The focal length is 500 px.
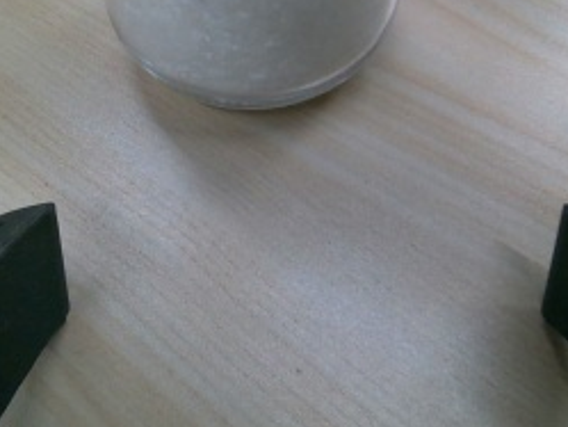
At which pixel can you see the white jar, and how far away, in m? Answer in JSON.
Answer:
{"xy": [249, 1], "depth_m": 0.105}

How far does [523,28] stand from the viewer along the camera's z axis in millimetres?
164

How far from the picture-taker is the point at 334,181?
0.447ft

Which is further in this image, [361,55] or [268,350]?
[361,55]

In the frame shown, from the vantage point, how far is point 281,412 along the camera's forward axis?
0.11 meters

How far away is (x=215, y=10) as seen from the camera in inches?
4.20

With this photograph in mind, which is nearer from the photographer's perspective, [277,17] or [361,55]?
[277,17]

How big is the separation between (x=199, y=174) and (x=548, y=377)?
3.85 inches

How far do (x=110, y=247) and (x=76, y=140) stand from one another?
0.116ft

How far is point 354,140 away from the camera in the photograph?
0.14 metres

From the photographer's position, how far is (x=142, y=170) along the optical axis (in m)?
0.13

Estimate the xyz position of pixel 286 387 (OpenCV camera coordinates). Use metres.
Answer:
(0.000, 0.039, 0.113)

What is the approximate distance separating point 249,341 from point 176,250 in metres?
0.03

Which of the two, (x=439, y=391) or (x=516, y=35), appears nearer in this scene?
(x=439, y=391)

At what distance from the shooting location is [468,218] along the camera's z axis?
13.4cm

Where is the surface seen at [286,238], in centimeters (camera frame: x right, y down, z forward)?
(0.0, 0.6, 12.8)

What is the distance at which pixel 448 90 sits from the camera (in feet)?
0.50

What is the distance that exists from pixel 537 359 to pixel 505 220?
0.04 m
